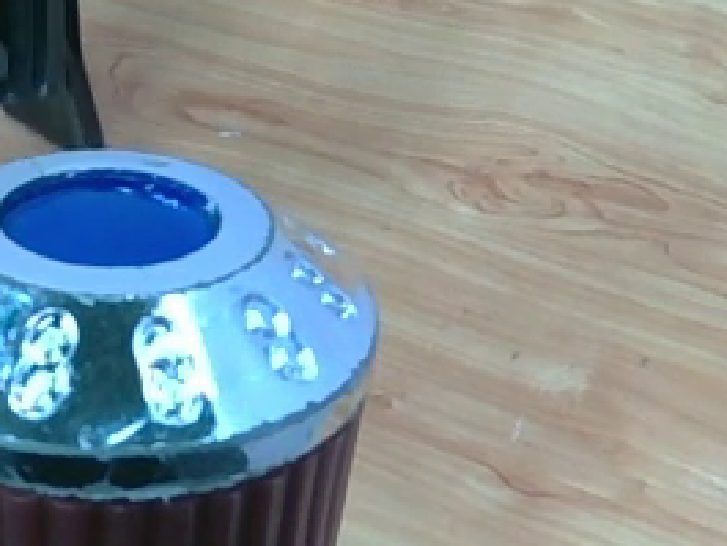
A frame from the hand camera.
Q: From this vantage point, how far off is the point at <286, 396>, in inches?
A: ~3.0 in.
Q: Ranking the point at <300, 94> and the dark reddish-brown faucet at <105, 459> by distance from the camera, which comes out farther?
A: The point at <300, 94>.
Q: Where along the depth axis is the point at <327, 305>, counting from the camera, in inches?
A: ~3.3 in.
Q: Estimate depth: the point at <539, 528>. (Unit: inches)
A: ~16.8 in.
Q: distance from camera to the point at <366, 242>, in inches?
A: ~19.3 in.
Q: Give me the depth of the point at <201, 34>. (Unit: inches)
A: ~21.7 in.
